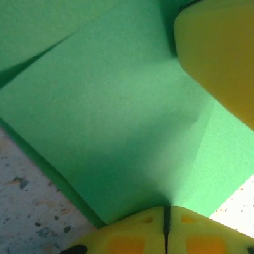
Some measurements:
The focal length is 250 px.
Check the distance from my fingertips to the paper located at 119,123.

1.8 inches

